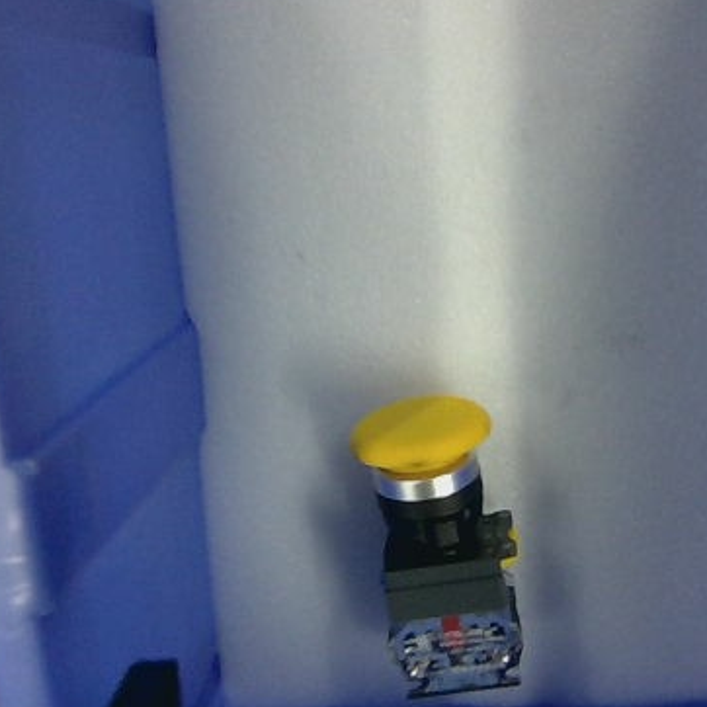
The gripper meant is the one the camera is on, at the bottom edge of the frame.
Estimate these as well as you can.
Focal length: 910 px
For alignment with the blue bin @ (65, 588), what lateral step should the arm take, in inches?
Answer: Left 3.1 in.
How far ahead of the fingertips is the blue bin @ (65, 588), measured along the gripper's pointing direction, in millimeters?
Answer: 33 mm.
